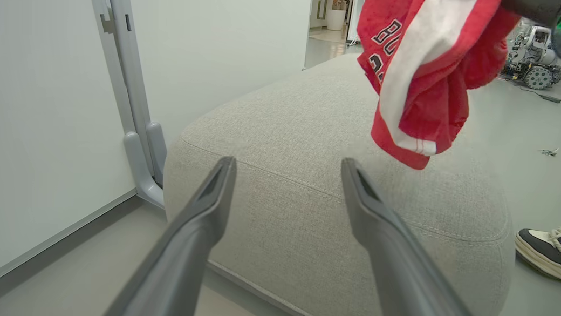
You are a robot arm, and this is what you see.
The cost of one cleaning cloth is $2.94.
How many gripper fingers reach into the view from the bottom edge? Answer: Two
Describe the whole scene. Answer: Two dark gripper fingers point towards a rounded, light grey upholstered seat, with a red and white piece of fabric with lettering held above it. A white panel with grey metal supports stands on the left, and part of a shoe is visible on the pale floor at the right. A wheeled machine sits in the background at the upper right.
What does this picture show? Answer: A gripper's view of a grey upholstered seat with a red and white cloth held above it in an indoor space.
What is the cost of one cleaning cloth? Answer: $2.94
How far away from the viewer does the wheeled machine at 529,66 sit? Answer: 2.20 m
